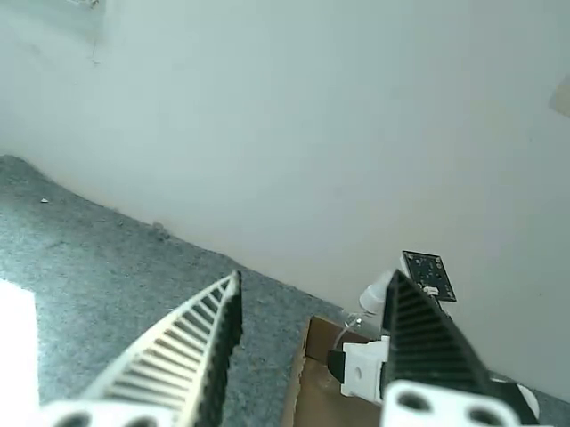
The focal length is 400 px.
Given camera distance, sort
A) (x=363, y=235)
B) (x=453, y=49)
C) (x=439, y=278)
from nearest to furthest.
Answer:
(x=439, y=278)
(x=453, y=49)
(x=363, y=235)

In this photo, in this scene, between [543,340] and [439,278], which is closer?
[439,278]

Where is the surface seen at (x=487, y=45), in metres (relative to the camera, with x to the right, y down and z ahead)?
(0.217, -0.181, 0.428)

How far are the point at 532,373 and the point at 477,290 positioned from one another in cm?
15.3

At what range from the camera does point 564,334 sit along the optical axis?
53.7 cm

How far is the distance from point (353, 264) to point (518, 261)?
8.19 inches

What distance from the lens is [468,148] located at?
1.557 feet

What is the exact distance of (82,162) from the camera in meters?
0.580

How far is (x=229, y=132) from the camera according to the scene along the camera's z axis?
20.66 inches

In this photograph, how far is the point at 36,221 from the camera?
0.501 meters

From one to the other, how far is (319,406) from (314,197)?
0.253 m

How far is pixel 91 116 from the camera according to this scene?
0.553m

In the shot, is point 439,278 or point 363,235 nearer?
point 439,278

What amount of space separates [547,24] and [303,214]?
1.118 ft

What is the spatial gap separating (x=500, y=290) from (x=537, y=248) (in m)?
0.071

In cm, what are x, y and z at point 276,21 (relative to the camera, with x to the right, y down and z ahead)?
(-0.8, -22.3, 46.2)

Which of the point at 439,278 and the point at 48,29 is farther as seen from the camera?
the point at 48,29

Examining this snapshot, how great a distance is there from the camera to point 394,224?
0.529 metres

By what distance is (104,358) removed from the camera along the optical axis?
36.2 centimetres

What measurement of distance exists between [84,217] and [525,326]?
2.022 ft

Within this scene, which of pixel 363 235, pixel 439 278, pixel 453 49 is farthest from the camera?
pixel 363 235

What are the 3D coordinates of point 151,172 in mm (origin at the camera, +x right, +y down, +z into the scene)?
(-185, -61, 566)

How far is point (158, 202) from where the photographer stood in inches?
22.83
